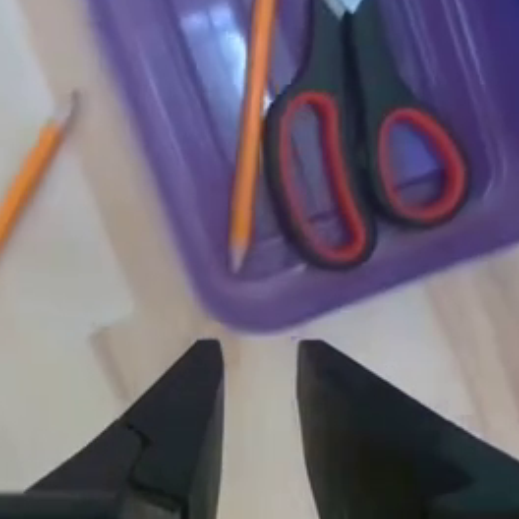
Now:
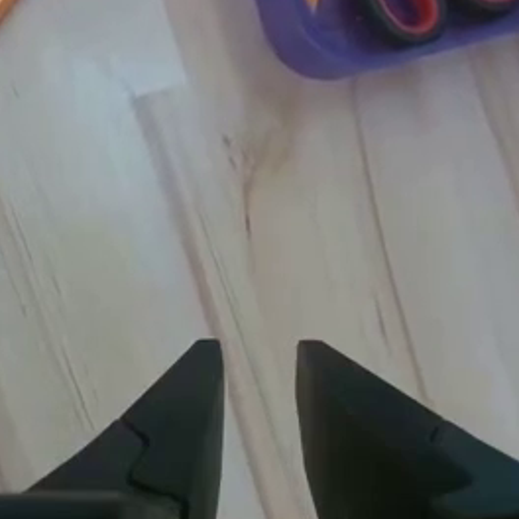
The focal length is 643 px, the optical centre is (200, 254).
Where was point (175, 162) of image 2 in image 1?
[131, 379]
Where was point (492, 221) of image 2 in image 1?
[439, 404]
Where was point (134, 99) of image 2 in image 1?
[92, 335]
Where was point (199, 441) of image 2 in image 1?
on the gripper
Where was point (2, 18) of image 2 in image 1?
out of view
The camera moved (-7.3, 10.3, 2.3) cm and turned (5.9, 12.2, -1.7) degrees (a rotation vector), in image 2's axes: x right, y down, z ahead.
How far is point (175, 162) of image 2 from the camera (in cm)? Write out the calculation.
Match in image 1: (131, 379)
Lens distortion: small
Without the rotation = (131, 379) rotated by (-5.9, -12.2, 1.7) degrees = (-22, 453)
Disparity in y = 453 − 162 = 291 px
Pixels from centre = 453 − 254 = 199 px
Depth = (focal length × move down − pixels from centre × move ahead) ÷ disparity = (643 × 10.3 − 199 × 2.3) ÷ 291 = (6622.9 − 457.7) ÷ 291 = 6165.2 ÷ 291 = 21.2 cm
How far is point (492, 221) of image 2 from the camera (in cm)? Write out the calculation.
Match in image 1: (439, 404)
Lens distortion: small
Without the rotation = (439, 404) rotated by (-5.9, -12.2, 1.7) degrees = (292, 471)
Disparity in y = 471 − 221 = 250 px
Pixels from centre = 471 − 254 = 217 px
Depth = (focal length × move down − pixels from centre × move ahead) ÷ disparity = (643 × 10.3 − 217 × 2.3) ÷ 250 = (6622.9 − 499.1) ÷ 250 = 6123.8 ÷ 250 = 24.5 cm
